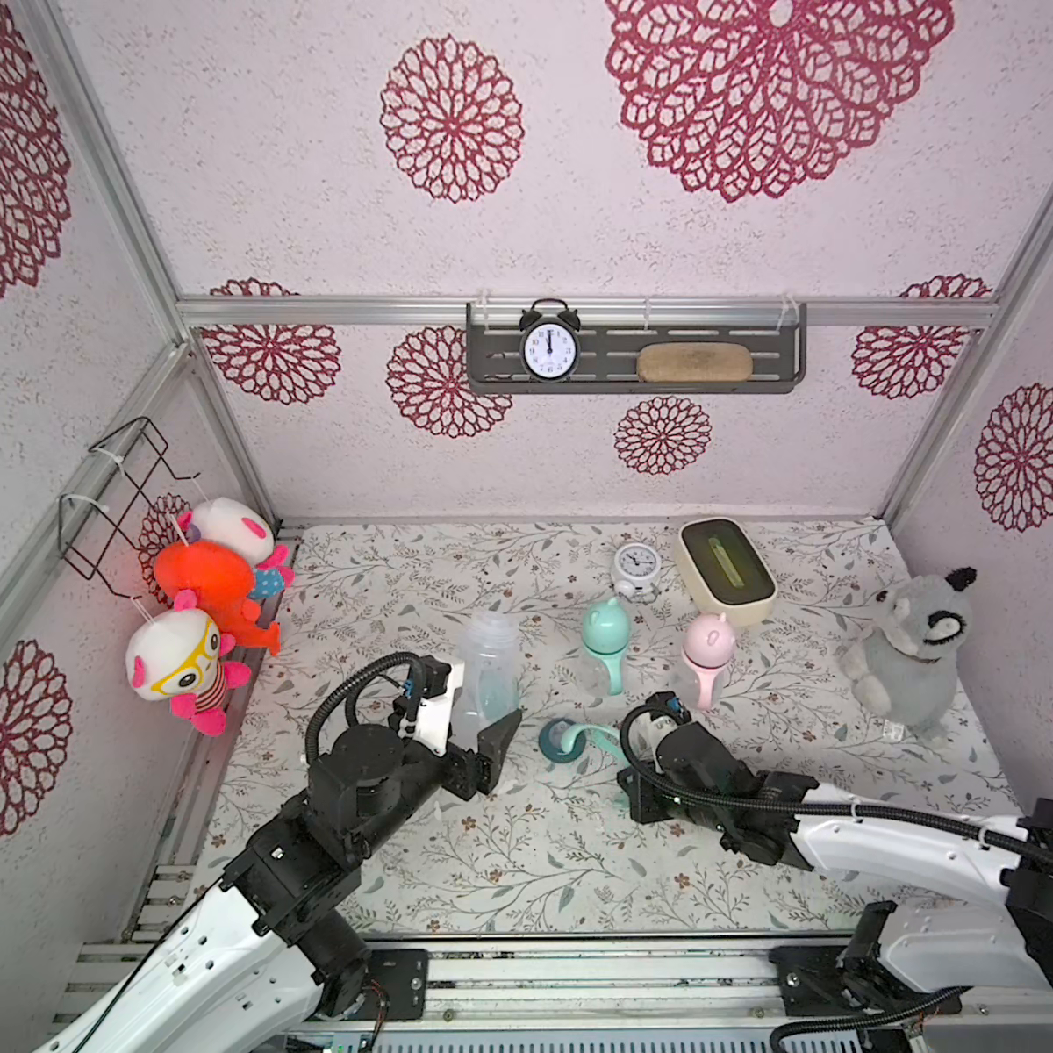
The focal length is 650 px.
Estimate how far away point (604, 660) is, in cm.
90.3
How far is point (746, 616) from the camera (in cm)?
105.4
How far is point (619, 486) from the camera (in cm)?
123.0
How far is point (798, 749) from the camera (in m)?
0.951
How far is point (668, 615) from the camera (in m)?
1.103
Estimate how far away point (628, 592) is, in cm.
110.3
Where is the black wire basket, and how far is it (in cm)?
(86, 531), 73.7 cm
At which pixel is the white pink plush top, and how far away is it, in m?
(218, 520), 0.954 m
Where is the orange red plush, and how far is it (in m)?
(212, 571), 0.905 m
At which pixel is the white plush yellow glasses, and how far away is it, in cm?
(177, 655), 81.2 cm
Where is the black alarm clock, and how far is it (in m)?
(550, 348), 0.916 m
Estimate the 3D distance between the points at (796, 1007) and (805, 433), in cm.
86.3
